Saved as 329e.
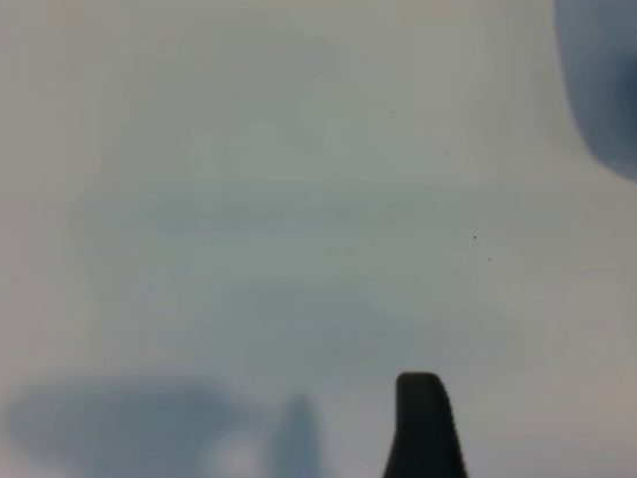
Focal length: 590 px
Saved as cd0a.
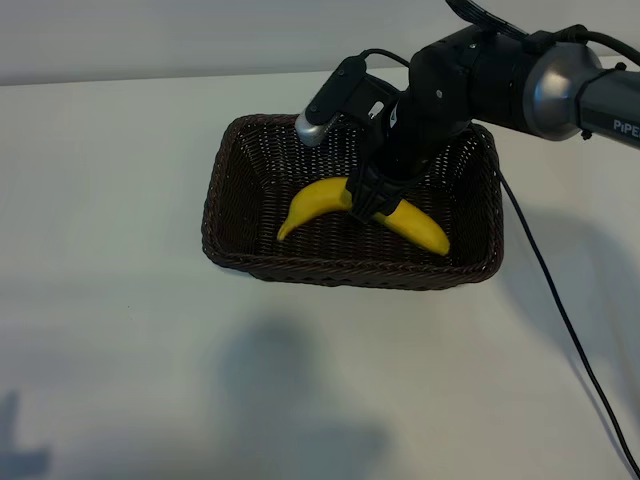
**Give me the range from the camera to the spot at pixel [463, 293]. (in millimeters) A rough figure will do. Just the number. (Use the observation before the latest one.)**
282

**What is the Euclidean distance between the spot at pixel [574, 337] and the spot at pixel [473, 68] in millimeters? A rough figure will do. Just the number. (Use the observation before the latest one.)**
166

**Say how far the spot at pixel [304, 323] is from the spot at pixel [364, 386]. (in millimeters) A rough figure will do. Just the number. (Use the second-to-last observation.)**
39

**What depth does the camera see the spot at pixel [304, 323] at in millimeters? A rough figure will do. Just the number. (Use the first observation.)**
274

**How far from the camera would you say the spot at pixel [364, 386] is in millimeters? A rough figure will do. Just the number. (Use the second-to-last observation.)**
261

